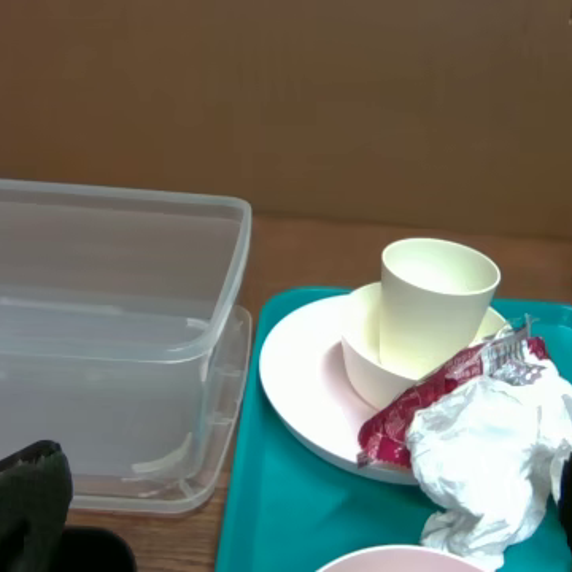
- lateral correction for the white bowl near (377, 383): right
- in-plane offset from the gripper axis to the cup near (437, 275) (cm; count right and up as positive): 8.1, -7.5
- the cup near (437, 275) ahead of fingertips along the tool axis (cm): 24.8
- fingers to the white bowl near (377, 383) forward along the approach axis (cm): 18.7
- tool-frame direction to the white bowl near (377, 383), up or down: down
